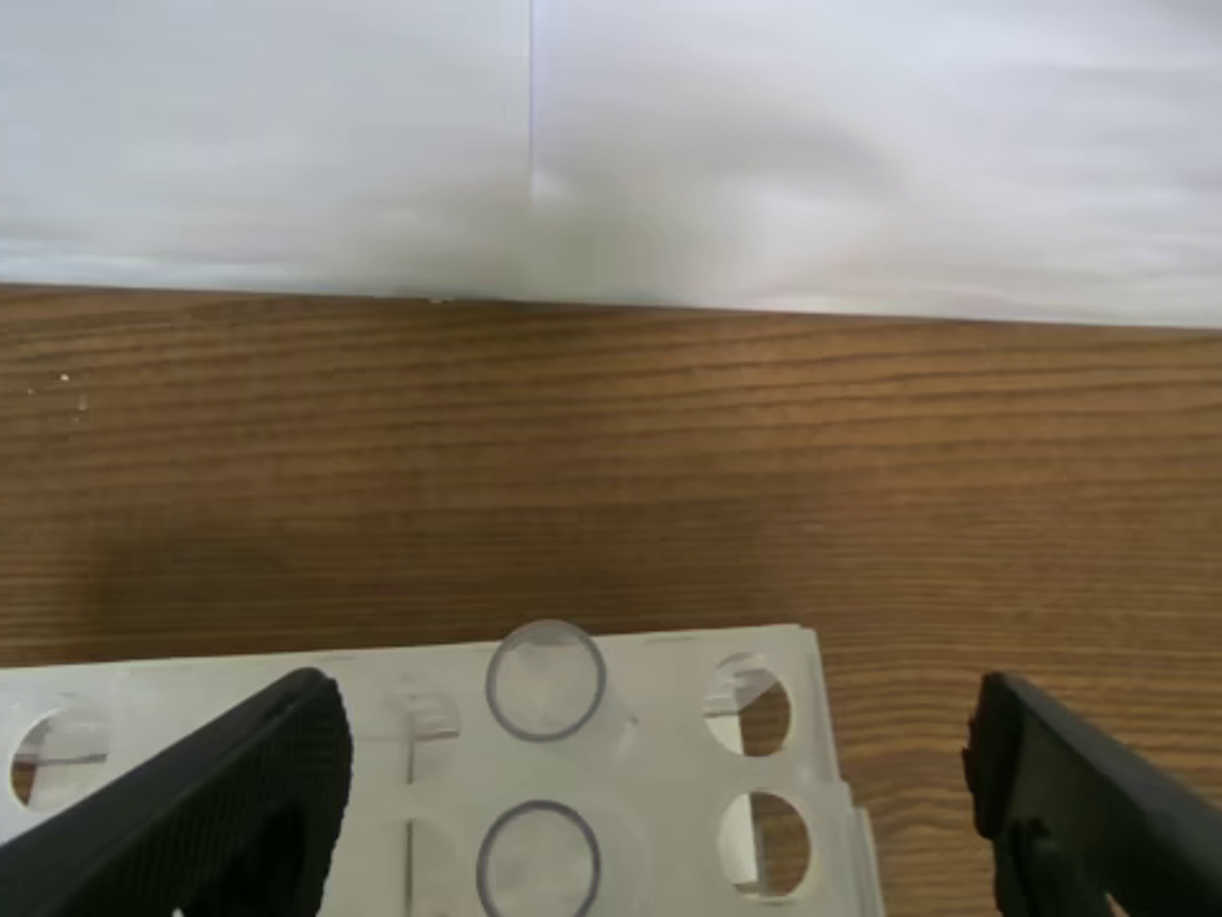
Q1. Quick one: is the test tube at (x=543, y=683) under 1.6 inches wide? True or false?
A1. True

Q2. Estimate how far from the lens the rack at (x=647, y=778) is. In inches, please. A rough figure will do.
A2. Approx. 6 inches

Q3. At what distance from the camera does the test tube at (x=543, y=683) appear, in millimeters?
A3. Approx. 151 millimeters

